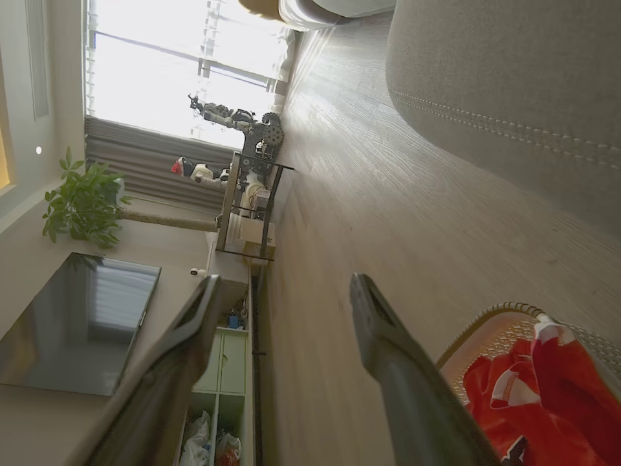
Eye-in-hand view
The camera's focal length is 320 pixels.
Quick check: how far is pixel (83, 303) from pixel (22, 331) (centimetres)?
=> It's about 40 cm.
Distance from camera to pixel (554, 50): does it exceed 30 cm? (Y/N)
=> N
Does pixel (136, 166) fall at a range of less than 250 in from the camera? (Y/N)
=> Y
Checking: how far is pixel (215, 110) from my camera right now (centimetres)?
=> Around 321 cm.
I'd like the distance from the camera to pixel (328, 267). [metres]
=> Maybe 1.44 m.
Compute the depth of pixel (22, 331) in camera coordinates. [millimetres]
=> Roughly 1973 mm from the viewpoint.
